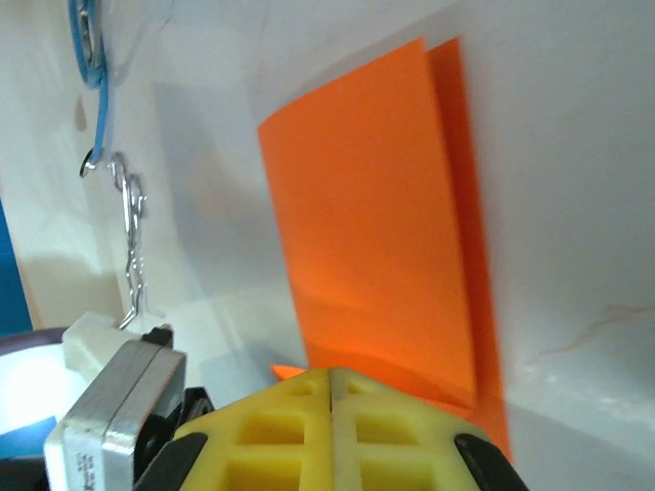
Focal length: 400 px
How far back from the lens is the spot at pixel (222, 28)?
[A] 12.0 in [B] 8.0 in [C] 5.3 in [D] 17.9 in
B
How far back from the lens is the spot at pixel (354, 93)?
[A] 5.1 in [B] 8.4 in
A
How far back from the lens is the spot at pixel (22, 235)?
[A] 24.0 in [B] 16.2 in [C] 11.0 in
A
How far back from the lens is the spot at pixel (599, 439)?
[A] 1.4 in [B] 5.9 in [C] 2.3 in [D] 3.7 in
D
